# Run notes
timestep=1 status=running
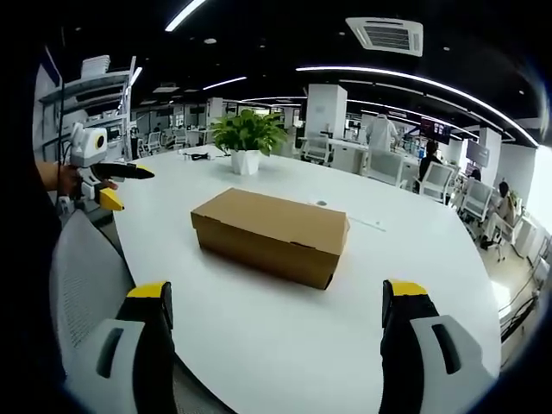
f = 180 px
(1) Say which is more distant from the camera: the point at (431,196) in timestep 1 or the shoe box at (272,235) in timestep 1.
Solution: The point at (431,196) in timestep 1.
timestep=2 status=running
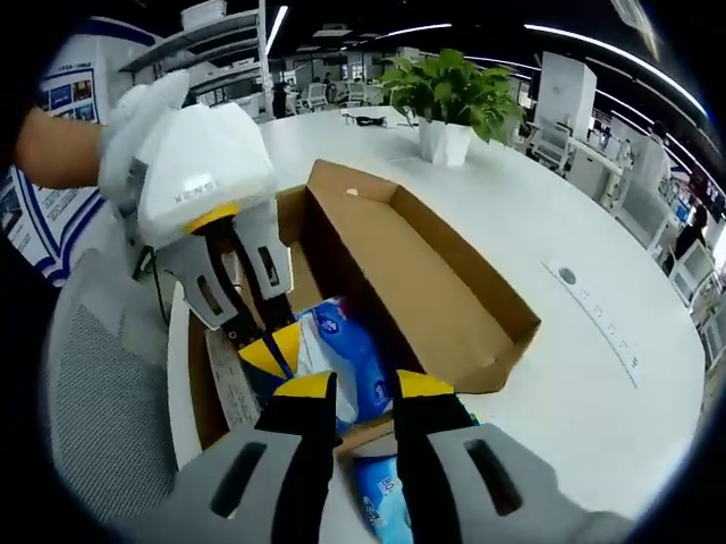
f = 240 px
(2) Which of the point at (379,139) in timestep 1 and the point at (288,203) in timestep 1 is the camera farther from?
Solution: The point at (379,139) in timestep 1.
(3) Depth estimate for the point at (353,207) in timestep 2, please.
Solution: ~1.0 feet.
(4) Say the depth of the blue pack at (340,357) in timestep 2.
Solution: ~0.6 feet.
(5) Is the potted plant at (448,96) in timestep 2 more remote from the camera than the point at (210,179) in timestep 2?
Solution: Yes.
